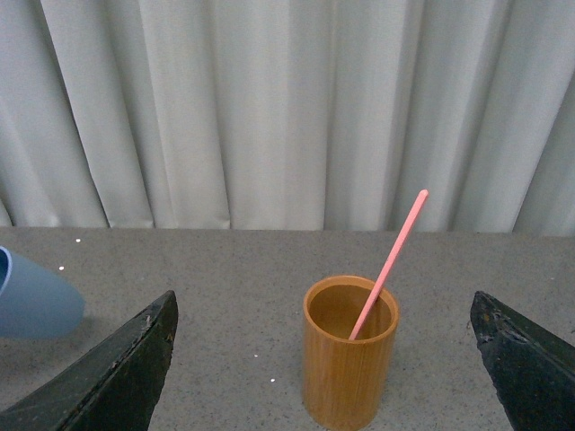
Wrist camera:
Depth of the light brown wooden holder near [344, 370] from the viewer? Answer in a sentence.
The distance between the lens and the light brown wooden holder is 0.295 meters.
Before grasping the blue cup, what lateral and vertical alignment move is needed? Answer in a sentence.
For a straight-on approach to the blue cup, shift the end effector 0.255 meters left and 0.181 meters down.
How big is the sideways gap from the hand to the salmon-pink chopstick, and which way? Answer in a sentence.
Compared with the fingertips, the salmon-pink chopstick sits off to the side by 0.110 meters right.
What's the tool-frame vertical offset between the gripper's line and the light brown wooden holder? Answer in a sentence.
In the wrist view, the vertical jog that puts the tool tip in line with the light brown wooden holder is 0.186 meters down.
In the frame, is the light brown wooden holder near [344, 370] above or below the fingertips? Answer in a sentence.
The light brown wooden holder near [344, 370] appears below the fingertips in the frame.
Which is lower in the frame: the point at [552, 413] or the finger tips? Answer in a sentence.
The point at [552, 413] is lower in the frame.
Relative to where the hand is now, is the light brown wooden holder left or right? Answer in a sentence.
The light brown wooden holder lies to the gripper's right.
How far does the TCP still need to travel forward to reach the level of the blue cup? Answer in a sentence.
Along the gripper's pointing direction, the blue cup lies ahead of the fingertips by 0.186 meters.
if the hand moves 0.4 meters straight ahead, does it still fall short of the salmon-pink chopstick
nope
